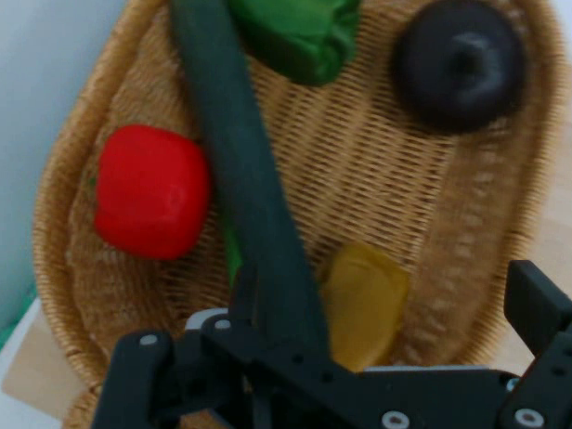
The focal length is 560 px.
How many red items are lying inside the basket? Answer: One red item
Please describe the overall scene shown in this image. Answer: A woven basket holds a long dark green item resembling a cucumber, together with red, green and yellow items resembling peppers and a round, dark purple item. The black parts of a gripper extend into view along the lower edge, partly covering the basket.
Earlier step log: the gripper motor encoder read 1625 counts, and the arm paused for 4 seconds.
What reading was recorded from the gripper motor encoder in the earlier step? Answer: The gripper motor encoder read 1625 counts.
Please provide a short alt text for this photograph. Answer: Colourful vegetable-like items in a wicker basket beneath a black gripper
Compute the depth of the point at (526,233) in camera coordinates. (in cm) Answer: Roughly 28.7 cm.
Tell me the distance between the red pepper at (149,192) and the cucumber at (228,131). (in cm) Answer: Close to 5.6 cm.
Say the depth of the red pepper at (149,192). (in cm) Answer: Somewhere near 31.2 cm.
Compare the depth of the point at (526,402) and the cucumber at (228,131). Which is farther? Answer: The cucumber at (228,131) is further away.
